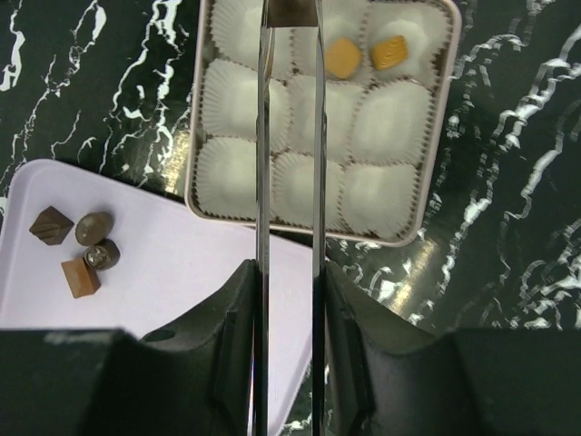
In this picture, how far from the camera is pixel <561, 137>, in centimeters? Answer in JSON.
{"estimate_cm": 31.5}
What's the z-distance of pixel <219, 299> from the camera, in centimeters? Answer in JSON.
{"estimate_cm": 10.1}
Is it pixel <351, 236> or pixel <332, 333> that's closer to the camera? Answer in JSON.
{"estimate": "pixel <332, 333>"}
Estimate the camera's range to pixel <162, 66>. Answer in centimeters. Answer in JSON.
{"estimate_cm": 30.4}
What depth would a depth sensor at the camera report for pixel <379, 162>, in centimeters? Answer in JSON.
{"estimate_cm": 29.7}
what depth is pixel <155, 341> at
Answer in centimeters. Answer in JSON.
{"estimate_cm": 6.7}
